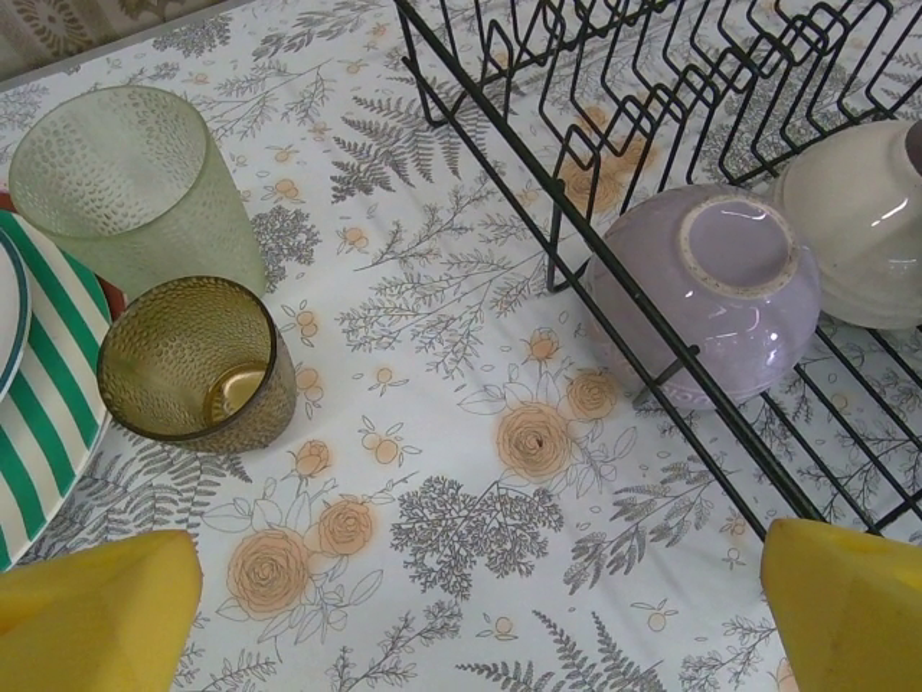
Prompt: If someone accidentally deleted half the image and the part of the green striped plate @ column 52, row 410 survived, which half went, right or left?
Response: Right

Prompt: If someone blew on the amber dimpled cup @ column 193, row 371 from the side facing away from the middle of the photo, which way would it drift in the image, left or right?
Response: Right

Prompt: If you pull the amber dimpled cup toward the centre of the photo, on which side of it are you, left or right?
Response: Right

